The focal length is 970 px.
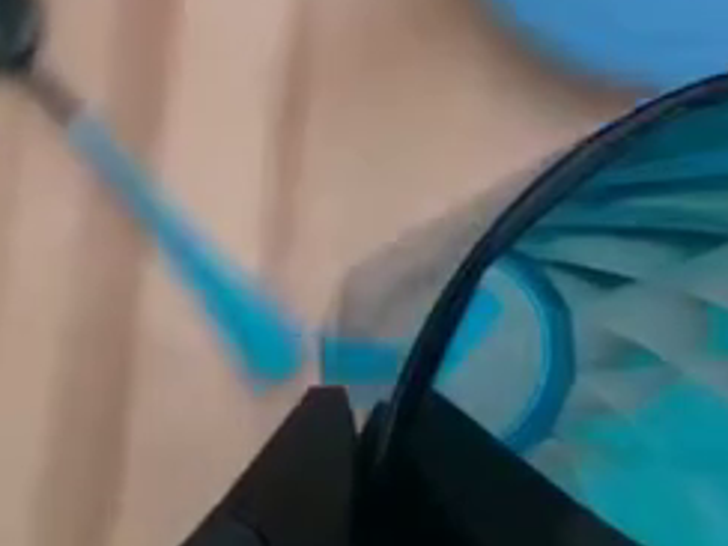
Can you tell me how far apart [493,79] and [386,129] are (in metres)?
0.04

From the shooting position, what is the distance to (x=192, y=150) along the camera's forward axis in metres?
0.31

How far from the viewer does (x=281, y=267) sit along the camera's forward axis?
1.014ft

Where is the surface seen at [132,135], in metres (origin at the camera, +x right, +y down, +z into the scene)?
(-0.076, -0.045, 0.312)

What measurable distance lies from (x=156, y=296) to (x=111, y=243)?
23mm

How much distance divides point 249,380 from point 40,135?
0.10 m

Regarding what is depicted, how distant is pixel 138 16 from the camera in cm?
32.1

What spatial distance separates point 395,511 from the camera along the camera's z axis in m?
0.09

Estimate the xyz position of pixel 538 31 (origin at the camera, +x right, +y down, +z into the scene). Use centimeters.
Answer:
(5.8, -8.2, 33.6)

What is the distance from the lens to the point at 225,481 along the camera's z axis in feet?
0.96

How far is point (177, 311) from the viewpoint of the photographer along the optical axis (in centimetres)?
30.2

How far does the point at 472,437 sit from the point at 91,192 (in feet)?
0.79

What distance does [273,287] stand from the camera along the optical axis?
307mm

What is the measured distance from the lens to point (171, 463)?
0.29 metres

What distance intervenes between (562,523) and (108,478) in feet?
0.78

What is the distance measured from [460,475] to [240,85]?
256mm

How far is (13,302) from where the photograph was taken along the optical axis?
295 millimetres

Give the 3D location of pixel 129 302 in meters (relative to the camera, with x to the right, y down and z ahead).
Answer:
(-0.074, 0.009, 0.300)
